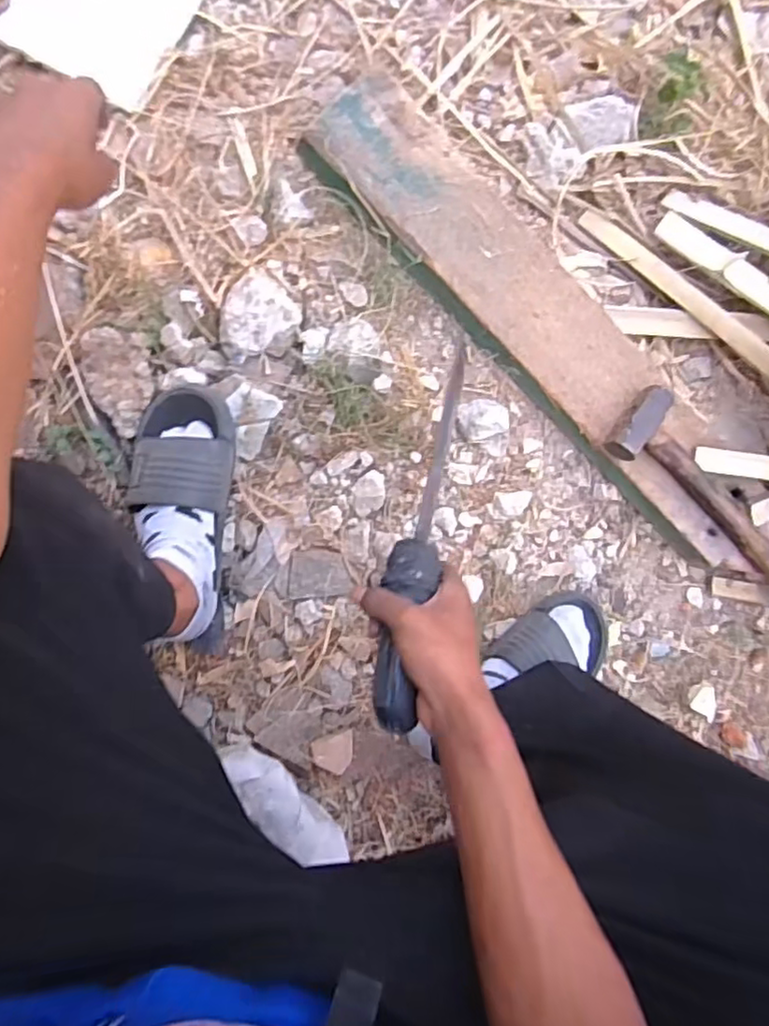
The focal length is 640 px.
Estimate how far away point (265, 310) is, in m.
0.645
